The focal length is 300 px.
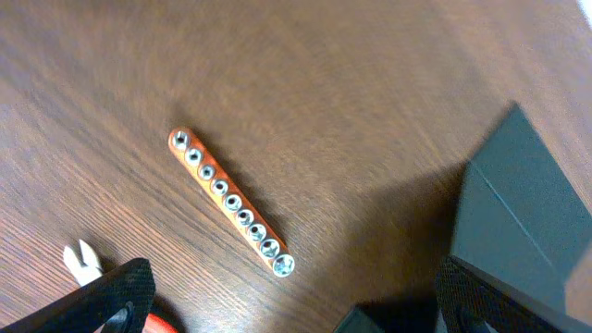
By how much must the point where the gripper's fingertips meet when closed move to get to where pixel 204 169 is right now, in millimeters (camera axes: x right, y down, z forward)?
(-58, -32, 98)

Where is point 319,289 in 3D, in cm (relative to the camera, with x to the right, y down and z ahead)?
(1.8, 9.8, 24.1)

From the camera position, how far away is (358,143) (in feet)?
0.793

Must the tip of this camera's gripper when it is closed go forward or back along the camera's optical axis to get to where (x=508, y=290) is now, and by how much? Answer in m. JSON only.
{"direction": "back", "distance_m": 0.026}

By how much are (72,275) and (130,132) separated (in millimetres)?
97

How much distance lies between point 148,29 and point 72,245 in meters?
0.145

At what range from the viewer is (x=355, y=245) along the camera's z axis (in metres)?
0.248

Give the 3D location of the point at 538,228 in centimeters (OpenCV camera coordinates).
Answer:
(25.7, 6.6, 31.6)

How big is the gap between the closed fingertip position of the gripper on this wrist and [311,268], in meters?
0.150

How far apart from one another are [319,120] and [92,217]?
0.547 feet

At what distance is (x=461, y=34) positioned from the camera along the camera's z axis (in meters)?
0.264

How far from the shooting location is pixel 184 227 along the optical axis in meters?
0.206

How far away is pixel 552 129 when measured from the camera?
0.310 metres

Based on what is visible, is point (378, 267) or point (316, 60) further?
point (378, 267)

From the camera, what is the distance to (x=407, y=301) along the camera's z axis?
0.882 feet

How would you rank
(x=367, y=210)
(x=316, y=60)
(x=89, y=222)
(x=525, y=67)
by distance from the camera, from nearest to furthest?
(x=89, y=222) → (x=316, y=60) → (x=367, y=210) → (x=525, y=67)

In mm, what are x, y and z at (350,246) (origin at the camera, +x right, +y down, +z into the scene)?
(44, 65, 247)

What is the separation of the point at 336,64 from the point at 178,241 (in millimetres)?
173

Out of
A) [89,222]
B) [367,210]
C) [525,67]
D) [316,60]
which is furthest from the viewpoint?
[525,67]

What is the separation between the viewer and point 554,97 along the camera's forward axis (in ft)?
1.008

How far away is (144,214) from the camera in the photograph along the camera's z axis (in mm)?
198

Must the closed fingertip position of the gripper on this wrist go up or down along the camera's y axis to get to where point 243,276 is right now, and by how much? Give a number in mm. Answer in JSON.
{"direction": "down", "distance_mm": 47}

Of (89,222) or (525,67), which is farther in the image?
(525,67)

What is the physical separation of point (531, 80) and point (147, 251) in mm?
375

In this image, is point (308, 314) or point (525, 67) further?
point (525, 67)

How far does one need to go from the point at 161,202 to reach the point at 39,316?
14.6cm

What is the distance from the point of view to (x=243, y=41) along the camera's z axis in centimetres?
20.8
